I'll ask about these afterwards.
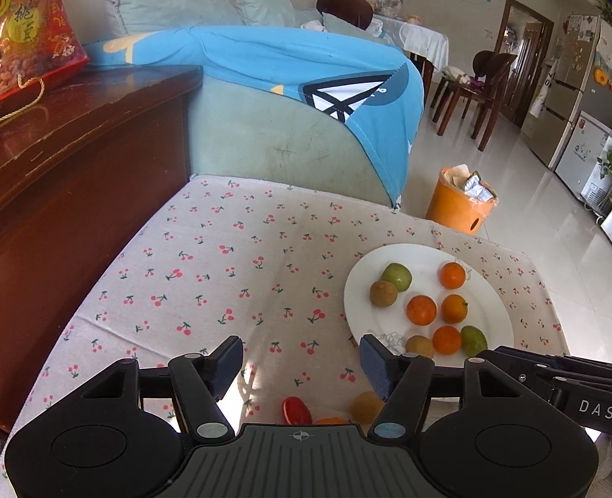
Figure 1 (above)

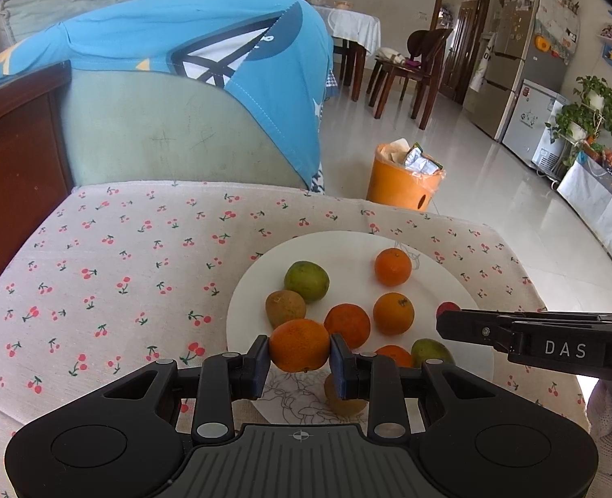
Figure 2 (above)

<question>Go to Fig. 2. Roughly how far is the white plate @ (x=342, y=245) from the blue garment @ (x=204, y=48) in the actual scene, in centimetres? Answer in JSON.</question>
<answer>{"value_cm": 23.6}</answer>
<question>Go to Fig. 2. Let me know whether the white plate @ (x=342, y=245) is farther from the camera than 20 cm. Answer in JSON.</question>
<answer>{"value": true}</answer>
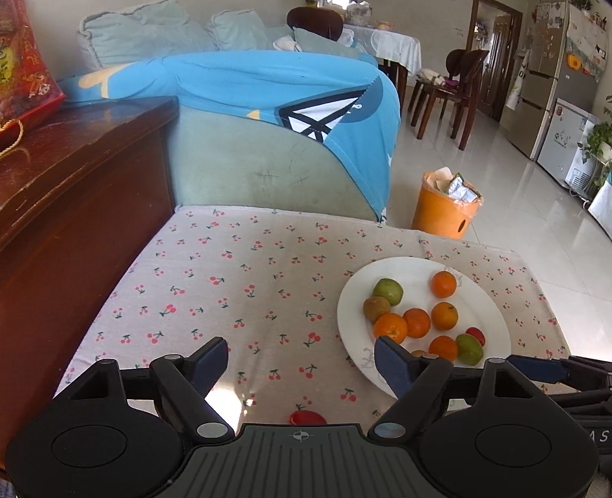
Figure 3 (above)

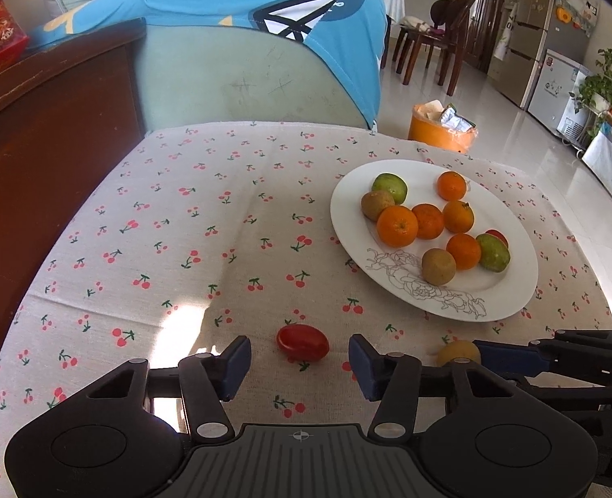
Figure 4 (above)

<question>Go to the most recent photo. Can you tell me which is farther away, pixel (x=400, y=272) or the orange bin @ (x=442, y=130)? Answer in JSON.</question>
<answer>{"value": "orange bin @ (x=442, y=130)"}</answer>
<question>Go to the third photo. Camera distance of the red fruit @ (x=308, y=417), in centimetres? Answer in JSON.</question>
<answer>{"value_cm": 21.4}</answer>
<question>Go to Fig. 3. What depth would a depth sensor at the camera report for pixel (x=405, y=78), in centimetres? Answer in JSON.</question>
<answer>{"value_cm": 212.4}</answer>
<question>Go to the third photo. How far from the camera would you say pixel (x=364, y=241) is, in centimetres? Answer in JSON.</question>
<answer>{"value_cm": 41.8}</answer>
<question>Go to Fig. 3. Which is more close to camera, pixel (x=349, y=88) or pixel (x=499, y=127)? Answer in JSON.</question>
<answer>{"value": "pixel (x=349, y=88)"}</answer>
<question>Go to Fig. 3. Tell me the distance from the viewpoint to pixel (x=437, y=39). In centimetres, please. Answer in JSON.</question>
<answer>{"value_cm": 334.9}</answer>
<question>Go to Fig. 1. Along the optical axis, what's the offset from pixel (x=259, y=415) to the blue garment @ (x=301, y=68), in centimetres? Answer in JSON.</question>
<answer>{"value_cm": 12.1}</answer>
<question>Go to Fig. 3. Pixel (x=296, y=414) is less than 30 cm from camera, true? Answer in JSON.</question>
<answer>{"value": true}</answer>
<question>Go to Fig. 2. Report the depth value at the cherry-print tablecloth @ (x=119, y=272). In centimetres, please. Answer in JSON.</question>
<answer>{"value_cm": 22.6}</answer>
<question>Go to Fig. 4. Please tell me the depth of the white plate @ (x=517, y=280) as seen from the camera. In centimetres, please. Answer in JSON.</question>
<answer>{"value_cm": 21.5}</answer>
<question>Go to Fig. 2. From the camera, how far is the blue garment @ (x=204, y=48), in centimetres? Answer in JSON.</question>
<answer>{"value_cm": 23.5}</answer>
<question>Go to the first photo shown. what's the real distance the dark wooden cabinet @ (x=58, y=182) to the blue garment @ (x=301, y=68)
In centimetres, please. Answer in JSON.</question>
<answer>{"value_cm": 29.8}</answer>
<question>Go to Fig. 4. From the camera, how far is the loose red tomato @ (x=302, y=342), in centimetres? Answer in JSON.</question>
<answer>{"value_cm": 16.8}</answer>
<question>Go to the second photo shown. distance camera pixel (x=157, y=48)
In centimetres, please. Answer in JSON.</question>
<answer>{"value_cm": 22.9}</answer>
